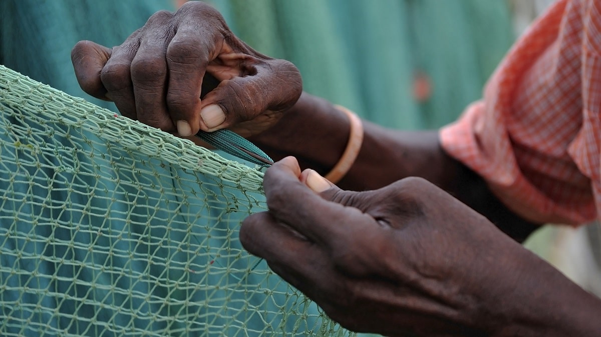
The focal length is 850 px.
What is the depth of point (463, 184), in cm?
70.2
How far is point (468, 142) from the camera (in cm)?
68.7
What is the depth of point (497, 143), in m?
0.656
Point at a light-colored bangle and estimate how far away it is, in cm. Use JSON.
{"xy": [349, 149], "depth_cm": 62.6}
